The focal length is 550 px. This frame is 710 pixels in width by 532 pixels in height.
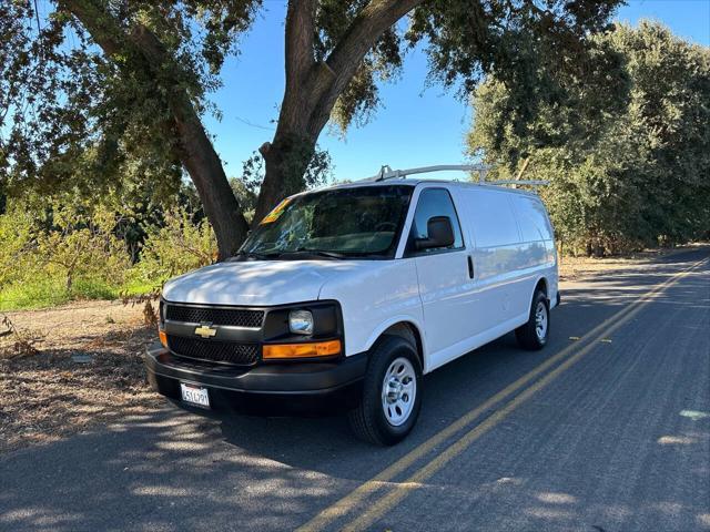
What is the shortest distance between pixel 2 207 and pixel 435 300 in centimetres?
1508

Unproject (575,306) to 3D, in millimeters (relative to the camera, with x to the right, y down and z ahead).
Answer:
(4872, 896, 12062)

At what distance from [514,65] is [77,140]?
8.59 metres

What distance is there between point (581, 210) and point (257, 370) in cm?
2368

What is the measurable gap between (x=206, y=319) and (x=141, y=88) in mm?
4451

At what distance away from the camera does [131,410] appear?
553cm

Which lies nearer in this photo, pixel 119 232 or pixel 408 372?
pixel 408 372

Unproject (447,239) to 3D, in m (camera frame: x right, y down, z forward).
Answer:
(0.84, -0.24, 4.97)

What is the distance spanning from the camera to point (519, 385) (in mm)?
5961

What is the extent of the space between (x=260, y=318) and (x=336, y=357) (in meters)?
0.62

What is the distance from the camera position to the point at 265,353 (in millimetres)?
3908

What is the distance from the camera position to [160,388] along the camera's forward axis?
14.7 ft

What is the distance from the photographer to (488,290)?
599 cm

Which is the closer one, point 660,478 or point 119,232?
point 660,478

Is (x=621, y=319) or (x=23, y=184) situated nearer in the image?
(x=23, y=184)

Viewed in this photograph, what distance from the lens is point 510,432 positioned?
4.59m

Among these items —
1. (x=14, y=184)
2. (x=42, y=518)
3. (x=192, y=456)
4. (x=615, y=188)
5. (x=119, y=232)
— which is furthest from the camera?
(x=615, y=188)

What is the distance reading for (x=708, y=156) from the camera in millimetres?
29453

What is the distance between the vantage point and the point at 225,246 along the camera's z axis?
8.80 m

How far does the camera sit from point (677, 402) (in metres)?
5.28

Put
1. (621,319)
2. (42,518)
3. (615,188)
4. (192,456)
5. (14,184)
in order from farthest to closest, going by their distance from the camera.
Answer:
(615,188), (621,319), (14,184), (192,456), (42,518)

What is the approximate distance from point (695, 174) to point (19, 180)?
31445mm

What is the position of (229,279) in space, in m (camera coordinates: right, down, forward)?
(-1.00, 0.11, 4.31)
